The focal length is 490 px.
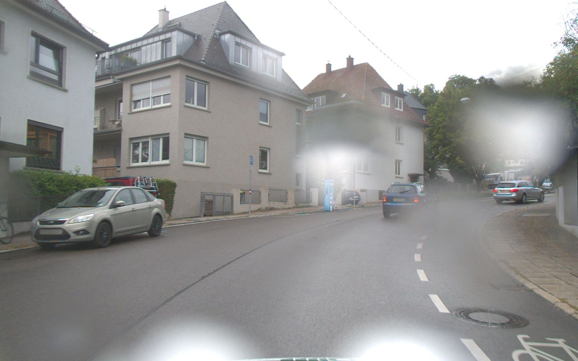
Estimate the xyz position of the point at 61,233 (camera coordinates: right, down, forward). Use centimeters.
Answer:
(-541, 125, 1131)

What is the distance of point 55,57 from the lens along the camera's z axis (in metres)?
19.1

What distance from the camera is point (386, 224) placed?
1698 centimetres

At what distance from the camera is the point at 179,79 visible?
25936mm

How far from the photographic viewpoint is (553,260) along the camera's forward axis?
9.71 meters

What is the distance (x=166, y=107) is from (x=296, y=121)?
10770 mm

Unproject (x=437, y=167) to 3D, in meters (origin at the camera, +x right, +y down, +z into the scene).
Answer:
(15.85, -1.08, 53.45)

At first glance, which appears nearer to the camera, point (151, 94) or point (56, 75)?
point (56, 75)

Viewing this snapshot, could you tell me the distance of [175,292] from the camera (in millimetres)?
6685

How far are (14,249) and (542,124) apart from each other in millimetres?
13195

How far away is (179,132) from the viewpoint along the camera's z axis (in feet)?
84.5

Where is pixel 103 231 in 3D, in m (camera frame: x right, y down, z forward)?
(-4.71, 1.28, 12.05)

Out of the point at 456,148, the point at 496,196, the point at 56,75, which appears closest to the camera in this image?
the point at 56,75

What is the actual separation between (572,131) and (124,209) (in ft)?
38.5

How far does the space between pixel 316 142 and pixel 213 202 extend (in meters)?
13.3

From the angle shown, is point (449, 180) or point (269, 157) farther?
point (449, 180)

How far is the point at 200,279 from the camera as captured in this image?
740 centimetres

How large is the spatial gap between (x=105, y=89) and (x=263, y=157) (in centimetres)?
1124

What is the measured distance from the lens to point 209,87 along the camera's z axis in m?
27.8

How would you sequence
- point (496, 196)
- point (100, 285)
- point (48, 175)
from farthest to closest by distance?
point (496, 196) → point (48, 175) → point (100, 285)

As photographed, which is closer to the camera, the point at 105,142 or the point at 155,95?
the point at 155,95

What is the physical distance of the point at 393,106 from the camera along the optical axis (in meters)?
45.3

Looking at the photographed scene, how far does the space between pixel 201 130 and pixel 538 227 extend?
1783cm
